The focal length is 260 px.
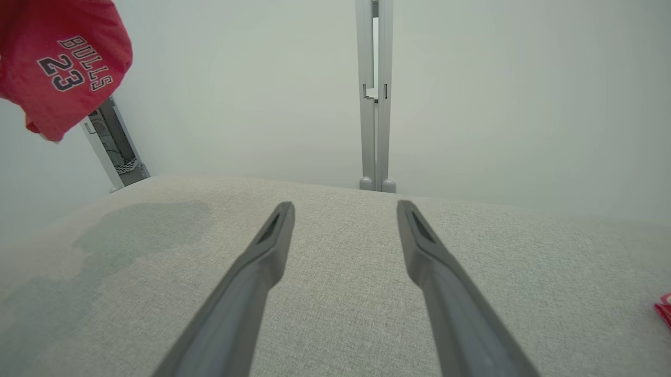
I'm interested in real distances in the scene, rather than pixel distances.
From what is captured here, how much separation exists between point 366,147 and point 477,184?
305mm

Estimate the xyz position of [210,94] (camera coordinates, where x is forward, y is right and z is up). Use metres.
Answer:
(0.811, -0.390, 0.294)

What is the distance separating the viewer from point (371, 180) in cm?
77.4

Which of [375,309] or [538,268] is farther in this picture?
[538,268]

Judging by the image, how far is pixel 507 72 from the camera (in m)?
0.531

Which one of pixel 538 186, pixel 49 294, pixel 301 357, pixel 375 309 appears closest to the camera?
pixel 301 357

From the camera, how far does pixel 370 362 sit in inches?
7.90

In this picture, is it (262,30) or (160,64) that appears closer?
(262,30)

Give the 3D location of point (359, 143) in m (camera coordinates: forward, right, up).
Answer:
(0.728, 0.071, 0.123)

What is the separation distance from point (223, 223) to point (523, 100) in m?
0.641

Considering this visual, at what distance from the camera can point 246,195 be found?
45.9cm

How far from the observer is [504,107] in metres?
0.563

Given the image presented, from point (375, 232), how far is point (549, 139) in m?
0.508

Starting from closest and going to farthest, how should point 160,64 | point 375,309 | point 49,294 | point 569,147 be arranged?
point 375,309 → point 49,294 → point 569,147 → point 160,64

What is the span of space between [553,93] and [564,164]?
0.167 meters

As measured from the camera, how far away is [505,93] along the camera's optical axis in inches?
21.66

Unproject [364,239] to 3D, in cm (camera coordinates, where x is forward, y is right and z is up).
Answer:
(32.6, 3.8, -6.5)

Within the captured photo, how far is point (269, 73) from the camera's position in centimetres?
71.5

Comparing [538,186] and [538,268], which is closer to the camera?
[538,268]

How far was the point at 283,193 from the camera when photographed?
0.460m

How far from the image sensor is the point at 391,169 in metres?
0.733

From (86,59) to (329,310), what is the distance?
0.389m

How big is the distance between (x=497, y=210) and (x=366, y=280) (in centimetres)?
24.2
